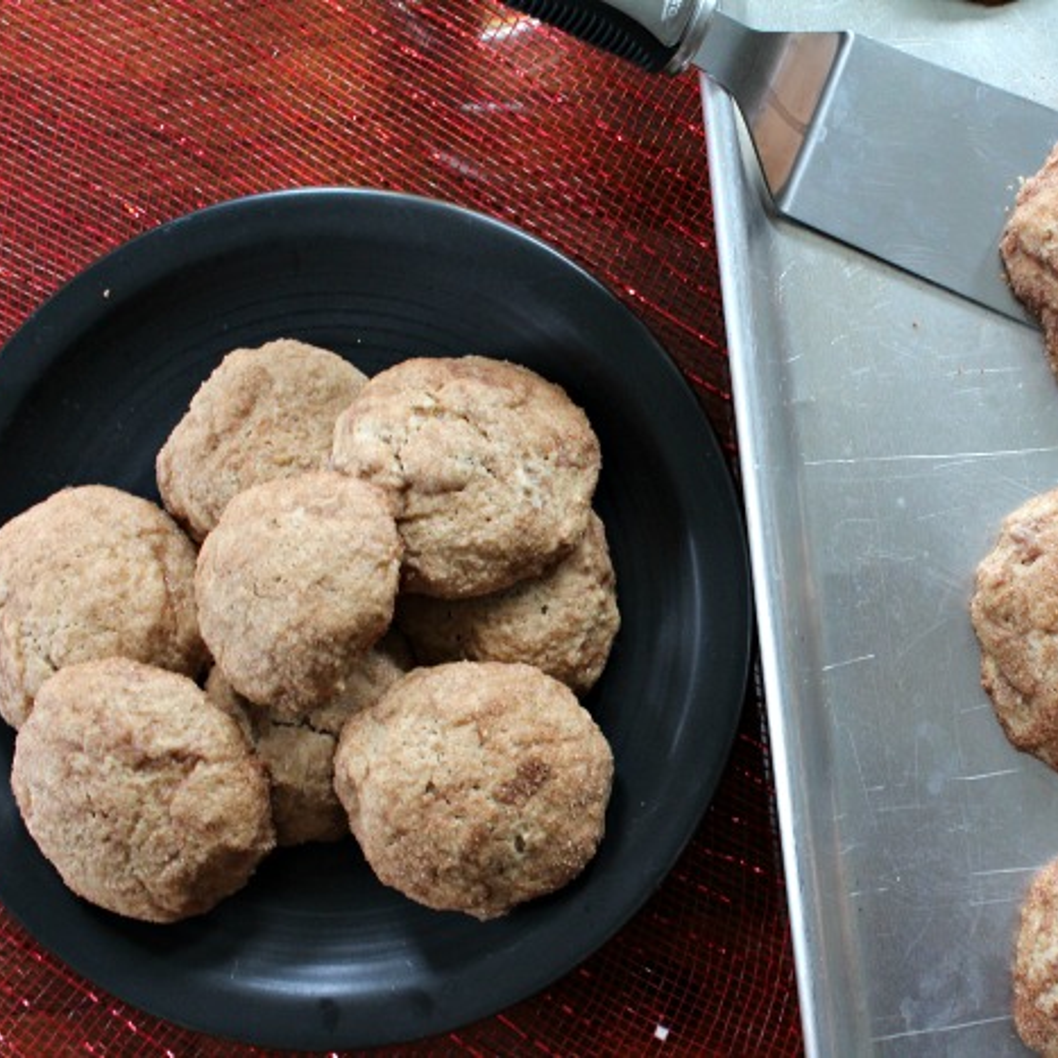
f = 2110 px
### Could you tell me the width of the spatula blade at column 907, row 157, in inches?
2.0 in

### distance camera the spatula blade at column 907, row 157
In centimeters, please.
53.7 cm

